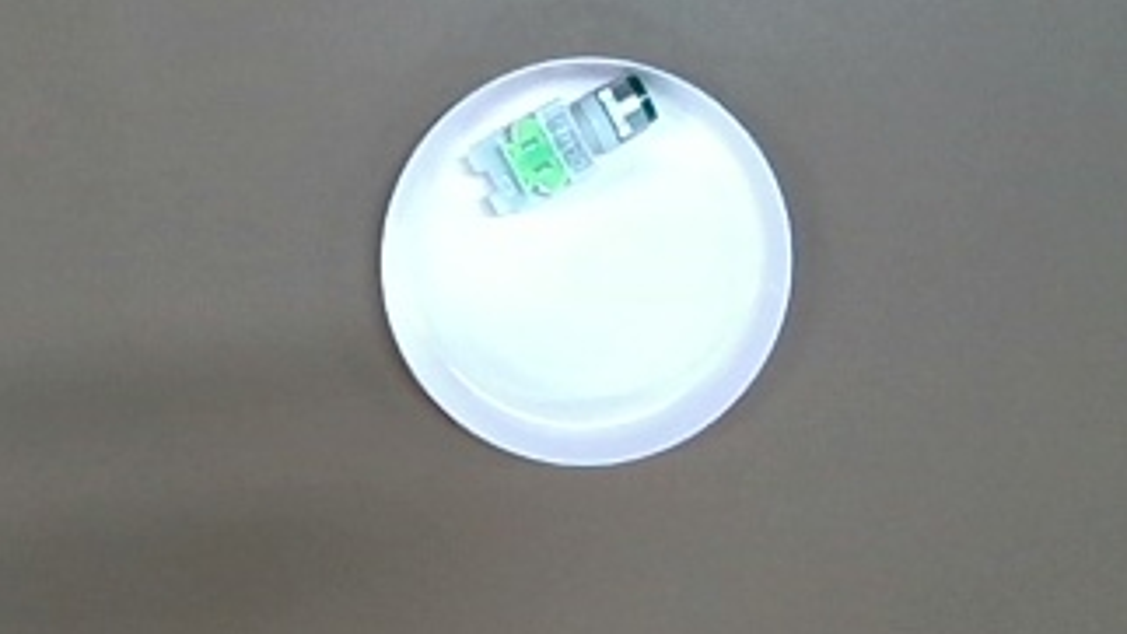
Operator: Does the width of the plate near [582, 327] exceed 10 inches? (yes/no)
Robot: No.
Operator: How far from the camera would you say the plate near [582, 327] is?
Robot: 24.8 inches.
